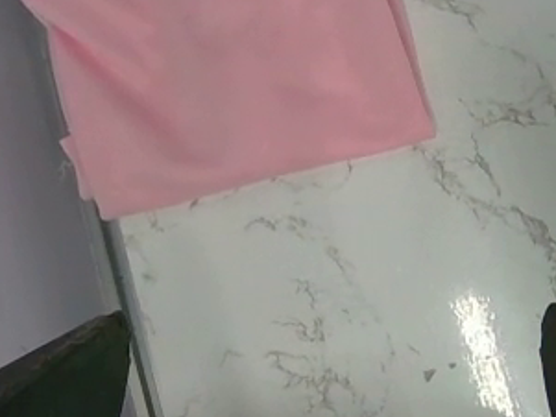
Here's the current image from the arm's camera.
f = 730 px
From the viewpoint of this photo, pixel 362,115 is 40.8 cm away.
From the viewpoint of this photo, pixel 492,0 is 39.9 cm away.
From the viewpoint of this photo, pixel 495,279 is 39.8 cm away.
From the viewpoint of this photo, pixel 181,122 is 43.8 cm away.
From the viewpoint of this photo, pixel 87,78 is 45.2 cm away.
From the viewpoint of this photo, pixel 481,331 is 40.1 cm away.
